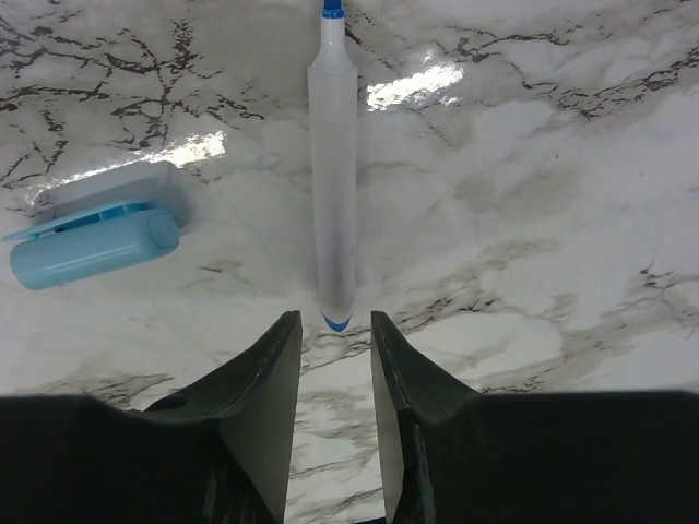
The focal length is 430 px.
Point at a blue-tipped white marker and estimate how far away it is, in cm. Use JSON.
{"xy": [331, 71], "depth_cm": 10.7}
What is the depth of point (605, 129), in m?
0.133
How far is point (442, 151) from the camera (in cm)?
13.1
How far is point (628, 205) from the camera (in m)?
0.154
